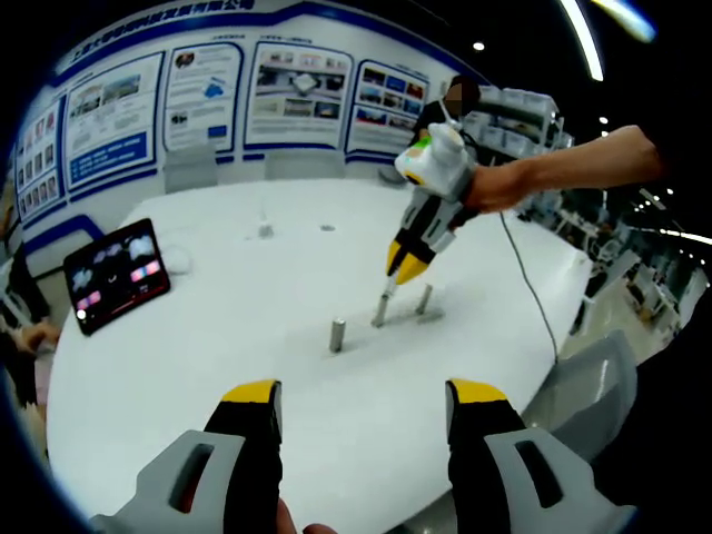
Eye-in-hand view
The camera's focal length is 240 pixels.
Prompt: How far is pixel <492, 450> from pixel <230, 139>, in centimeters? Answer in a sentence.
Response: Going straight from pixel <492, 450> to pixel <230, 139> covers 225.3 cm.

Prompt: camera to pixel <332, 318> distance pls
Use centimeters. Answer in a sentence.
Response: Pixel <332, 318> sits 35.7 cm from the camera.

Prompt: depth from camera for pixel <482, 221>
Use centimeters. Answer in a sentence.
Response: The range from the camera to pixel <482, 221> is 97.7 cm.

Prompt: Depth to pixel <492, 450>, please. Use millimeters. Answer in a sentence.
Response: Pixel <492, 450> appears at a camera distance of 47 mm.

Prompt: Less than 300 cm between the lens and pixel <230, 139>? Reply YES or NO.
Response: YES

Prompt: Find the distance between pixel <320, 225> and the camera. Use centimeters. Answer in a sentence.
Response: The range from the camera to pixel <320, 225> is 63.7 cm.

